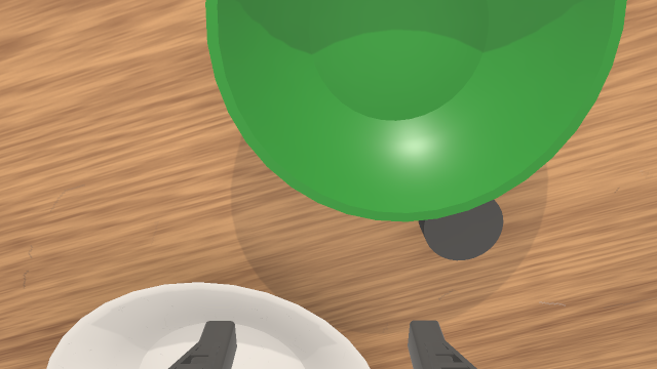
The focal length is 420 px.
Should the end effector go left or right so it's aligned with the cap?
For the cap, it's right.
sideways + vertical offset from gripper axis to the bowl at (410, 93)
Approximately 3.0 cm to the right and 6.9 cm up.
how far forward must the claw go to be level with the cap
Roughly 2.9 cm ahead of the tips.
